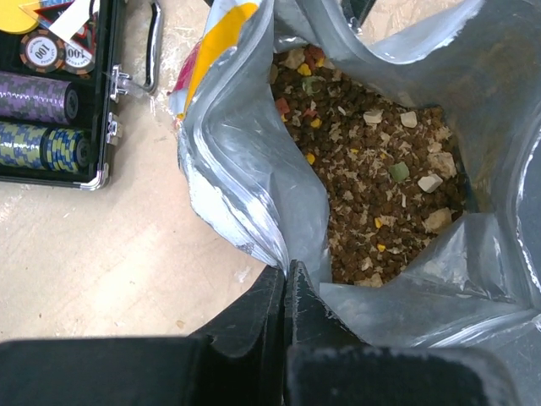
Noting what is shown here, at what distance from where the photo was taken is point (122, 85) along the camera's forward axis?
0.358m

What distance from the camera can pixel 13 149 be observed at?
335mm

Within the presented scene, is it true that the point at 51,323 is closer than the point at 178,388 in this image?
No

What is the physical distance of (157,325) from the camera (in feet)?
1.315

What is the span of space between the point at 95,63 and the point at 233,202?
0.316m

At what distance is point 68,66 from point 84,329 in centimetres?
26.2

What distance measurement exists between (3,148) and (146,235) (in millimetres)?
142

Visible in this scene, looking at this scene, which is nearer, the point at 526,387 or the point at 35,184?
the point at 35,184

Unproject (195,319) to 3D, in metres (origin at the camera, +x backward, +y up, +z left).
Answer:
(-0.406, -0.127, 0.081)

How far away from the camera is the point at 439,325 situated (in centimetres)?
15.1

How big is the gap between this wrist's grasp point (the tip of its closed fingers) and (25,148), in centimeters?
29.7

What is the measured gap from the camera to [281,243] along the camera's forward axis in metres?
0.124

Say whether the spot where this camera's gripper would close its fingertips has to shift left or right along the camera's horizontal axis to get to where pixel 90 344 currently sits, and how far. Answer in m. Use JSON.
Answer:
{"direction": "left", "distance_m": 0.024}

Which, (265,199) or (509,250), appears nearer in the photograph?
(265,199)

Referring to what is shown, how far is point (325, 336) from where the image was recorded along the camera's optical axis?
0.076m

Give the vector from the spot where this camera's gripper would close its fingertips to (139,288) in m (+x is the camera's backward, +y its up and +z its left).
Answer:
(-0.249, -0.065, 0.144)

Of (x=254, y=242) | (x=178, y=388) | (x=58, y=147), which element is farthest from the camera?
(x=58, y=147)

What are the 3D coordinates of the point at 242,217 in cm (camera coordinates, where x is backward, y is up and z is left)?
(-12.1, -0.5, 0.9)

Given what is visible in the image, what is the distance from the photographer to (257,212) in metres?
0.121

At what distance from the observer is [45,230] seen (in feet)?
1.256

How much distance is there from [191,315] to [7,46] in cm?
31.2

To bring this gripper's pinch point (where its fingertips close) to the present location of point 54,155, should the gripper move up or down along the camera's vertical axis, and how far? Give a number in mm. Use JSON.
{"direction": "up", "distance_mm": 68}

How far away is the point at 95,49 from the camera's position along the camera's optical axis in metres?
0.366

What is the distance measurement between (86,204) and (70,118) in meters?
0.085

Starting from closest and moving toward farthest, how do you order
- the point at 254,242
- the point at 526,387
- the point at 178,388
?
the point at 178,388, the point at 254,242, the point at 526,387

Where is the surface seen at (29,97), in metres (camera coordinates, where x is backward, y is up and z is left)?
(-0.338, 0.092, 0.209)

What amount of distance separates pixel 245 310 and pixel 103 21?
1.150 feet
